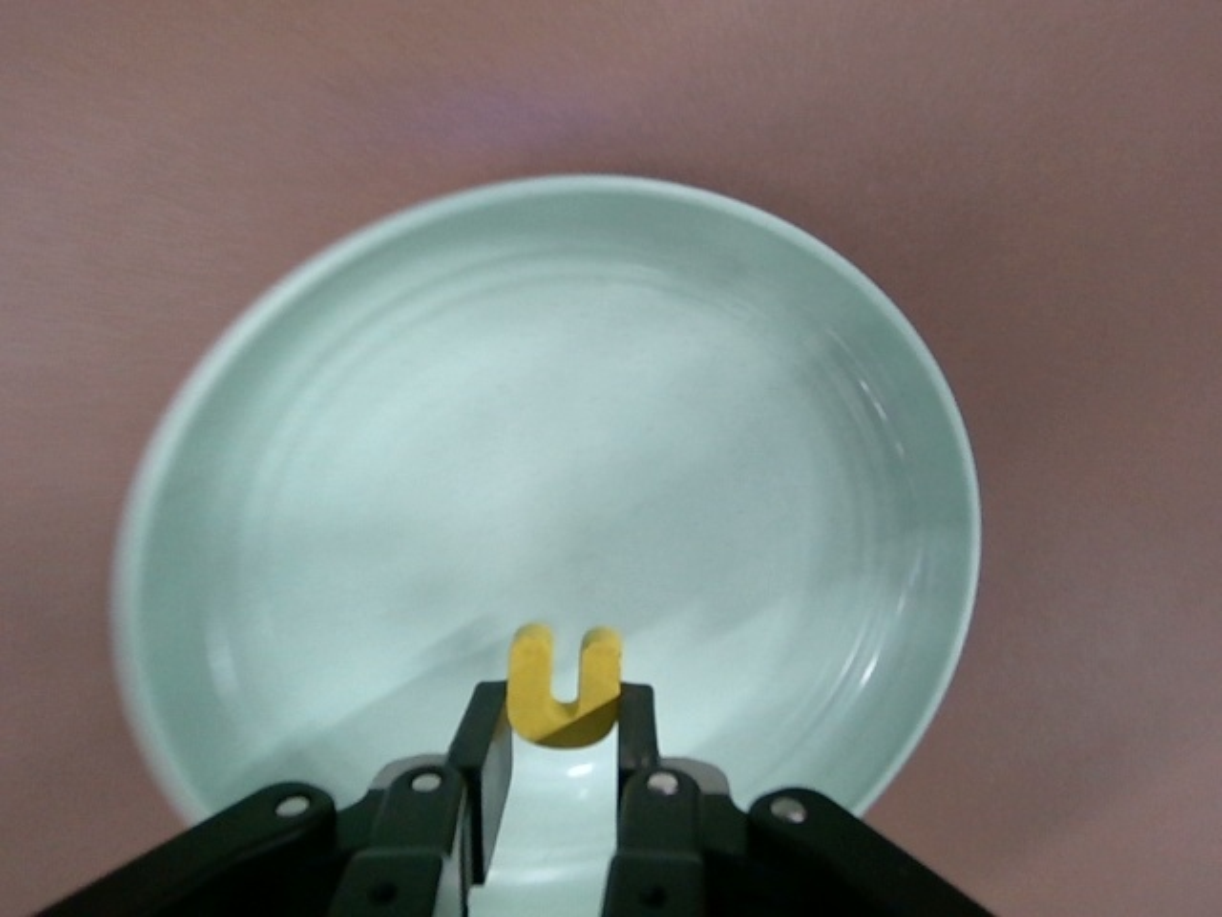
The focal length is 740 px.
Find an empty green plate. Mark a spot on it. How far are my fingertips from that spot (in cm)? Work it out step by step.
Where the fingertips would meet: pixel (567, 730), depth ≈ 16.4 cm
Empty green plate: pixel (764, 383), depth ≈ 18.2 cm
Ahead = object depth - fingertip depth = 18.2 - 16.4 = 1.8 cm
Right of the fingertips ≈ 4.7 cm
Down from the fingertips ≈ -7.9 cm
Straight-line distance = √(ahead² + right² + down²) = √(1.8² + 4.7² + (-7.9)²) = 9.4 cm
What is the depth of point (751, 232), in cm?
15.5
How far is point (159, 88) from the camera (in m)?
0.146
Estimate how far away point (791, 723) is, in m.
0.211
